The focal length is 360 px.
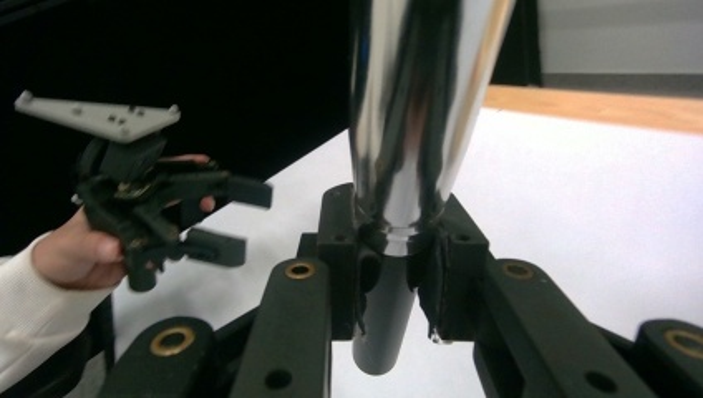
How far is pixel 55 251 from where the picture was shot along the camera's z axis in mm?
266

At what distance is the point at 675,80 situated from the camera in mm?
1337

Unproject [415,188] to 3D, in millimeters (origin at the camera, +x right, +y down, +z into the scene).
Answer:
(12, -2, 65)

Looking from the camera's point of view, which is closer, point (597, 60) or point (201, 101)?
point (201, 101)

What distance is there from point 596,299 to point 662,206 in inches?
3.90

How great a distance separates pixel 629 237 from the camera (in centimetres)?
25.0

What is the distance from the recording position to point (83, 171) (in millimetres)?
249

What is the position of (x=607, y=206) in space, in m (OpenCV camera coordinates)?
(0.199, 0.006, 0.277)

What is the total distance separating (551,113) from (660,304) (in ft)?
0.967

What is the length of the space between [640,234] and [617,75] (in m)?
1.609

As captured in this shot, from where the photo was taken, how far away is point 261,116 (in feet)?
3.352

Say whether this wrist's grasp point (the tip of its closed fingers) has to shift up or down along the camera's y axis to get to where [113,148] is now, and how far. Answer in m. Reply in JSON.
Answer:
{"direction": "up", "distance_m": 0.041}

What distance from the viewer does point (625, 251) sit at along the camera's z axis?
0.243 m

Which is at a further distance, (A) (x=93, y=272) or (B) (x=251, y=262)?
(B) (x=251, y=262)

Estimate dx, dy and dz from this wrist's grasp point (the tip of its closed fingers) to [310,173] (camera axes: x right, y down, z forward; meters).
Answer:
(-0.064, -0.042, 0.388)

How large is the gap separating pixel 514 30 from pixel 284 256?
1.226 meters

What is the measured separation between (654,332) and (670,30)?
5.714 ft

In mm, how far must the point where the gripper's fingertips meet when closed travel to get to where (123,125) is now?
209

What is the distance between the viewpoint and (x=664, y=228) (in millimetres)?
246

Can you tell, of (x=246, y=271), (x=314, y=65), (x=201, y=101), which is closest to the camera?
(x=246, y=271)

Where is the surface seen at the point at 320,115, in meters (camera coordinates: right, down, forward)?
(-0.094, -0.261, 1.130)

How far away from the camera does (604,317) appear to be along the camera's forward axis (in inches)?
8.43

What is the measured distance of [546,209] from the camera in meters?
0.298

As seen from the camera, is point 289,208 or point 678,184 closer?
point 678,184

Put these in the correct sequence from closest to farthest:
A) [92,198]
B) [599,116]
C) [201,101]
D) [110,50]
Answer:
[92,198] < [599,116] < [110,50] < [201,101]

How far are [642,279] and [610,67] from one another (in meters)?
1.654

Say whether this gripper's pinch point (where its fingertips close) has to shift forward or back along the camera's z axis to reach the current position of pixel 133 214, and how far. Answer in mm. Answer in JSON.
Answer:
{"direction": "forward", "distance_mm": 143}
